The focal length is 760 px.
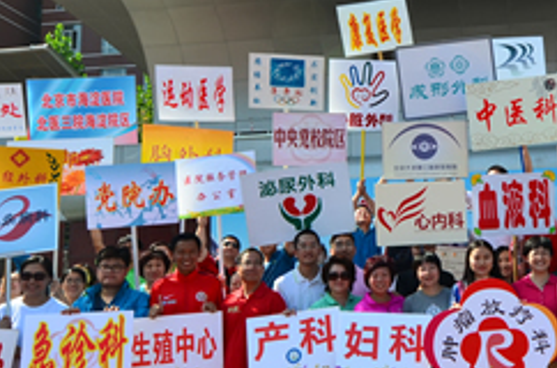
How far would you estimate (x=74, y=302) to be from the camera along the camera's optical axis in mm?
6084

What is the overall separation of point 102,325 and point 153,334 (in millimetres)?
331

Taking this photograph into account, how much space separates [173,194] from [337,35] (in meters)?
11.1

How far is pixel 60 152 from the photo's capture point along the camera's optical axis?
27.1ft

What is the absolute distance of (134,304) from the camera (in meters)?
5.77

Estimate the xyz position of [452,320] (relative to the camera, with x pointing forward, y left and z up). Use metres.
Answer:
(4.91, -1.15, -0.91)

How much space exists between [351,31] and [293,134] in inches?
65.7

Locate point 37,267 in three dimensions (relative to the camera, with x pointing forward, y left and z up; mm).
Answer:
(5747, 1632, -588)

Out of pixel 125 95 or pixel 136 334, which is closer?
pixel 136 334

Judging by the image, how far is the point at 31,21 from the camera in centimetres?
4958

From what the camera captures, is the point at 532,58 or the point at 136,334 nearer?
the point at 136,334

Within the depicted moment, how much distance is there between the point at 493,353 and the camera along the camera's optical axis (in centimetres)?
483

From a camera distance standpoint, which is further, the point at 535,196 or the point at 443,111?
the point at 443,111

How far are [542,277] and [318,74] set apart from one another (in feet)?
13.7

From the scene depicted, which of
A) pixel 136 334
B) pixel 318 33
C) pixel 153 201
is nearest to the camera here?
pixel 136 334

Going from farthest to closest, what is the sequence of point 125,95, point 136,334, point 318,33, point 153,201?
point 318,33, point 125,95, point 153,201, point 136,334

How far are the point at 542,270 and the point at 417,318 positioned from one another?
3.28ft

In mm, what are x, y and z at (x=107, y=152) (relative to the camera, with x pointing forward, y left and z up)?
(9103, 1865, 350)

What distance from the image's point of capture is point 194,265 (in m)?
6.03

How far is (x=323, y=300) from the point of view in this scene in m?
5.54

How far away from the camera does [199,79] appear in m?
9.16

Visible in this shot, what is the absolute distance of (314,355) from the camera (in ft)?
16.9

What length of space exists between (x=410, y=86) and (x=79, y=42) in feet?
135
